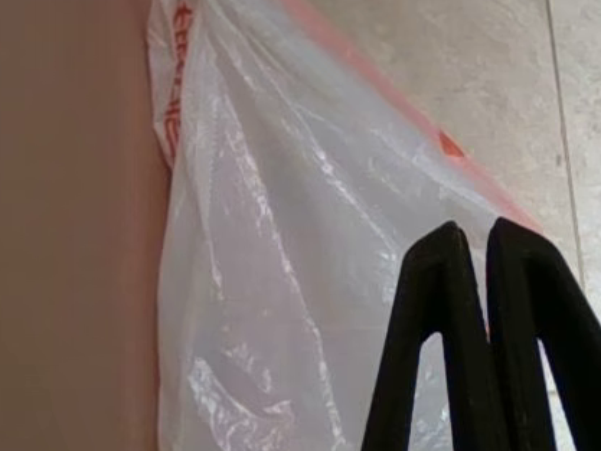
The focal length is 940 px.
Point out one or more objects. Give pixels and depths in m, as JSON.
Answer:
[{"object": "full bag", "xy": [280, 314], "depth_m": 0.521}]

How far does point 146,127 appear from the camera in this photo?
557 mm

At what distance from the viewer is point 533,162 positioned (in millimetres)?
759

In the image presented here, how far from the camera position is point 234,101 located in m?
0.53

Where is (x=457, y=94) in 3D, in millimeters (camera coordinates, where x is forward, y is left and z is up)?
(786, -130, 108)

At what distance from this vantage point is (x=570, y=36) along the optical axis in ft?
2.64

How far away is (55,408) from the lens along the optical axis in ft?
1.26

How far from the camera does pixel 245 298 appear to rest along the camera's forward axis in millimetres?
516

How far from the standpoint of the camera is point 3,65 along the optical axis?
14.37 inches

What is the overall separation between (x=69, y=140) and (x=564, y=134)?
46.4cm

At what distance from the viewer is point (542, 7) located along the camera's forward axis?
0.82 metres

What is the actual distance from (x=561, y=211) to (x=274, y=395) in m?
0.34

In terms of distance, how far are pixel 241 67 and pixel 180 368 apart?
16.8 cm

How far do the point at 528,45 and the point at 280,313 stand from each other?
399 millimetres

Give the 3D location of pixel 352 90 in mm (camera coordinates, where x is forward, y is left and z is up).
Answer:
(596, -32, 84)

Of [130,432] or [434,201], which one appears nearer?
[130,432]

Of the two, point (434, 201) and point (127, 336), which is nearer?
point (127, 336)
